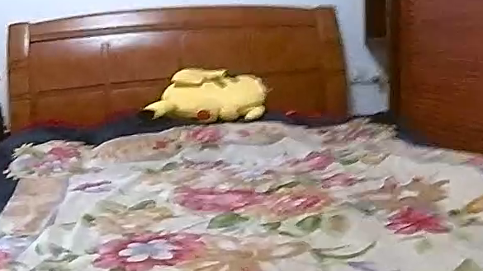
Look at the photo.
> What would a ruler say the yellow plush toy at <201, 92> is, lengthwise?
About 0.39 m.
> distance from camera to the yellow plush toy at <201, 92>?
About 1.89 m.
> What's the depth to the wooden headboard at <78, 70>?
About 1.93 m.
